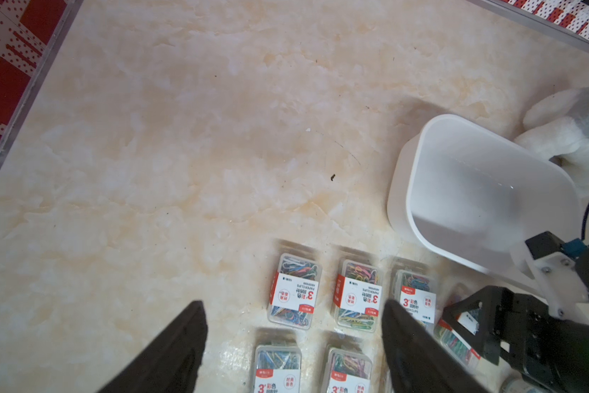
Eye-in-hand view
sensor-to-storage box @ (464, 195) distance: 357 mm.
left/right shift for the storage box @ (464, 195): Right: 257 mm.
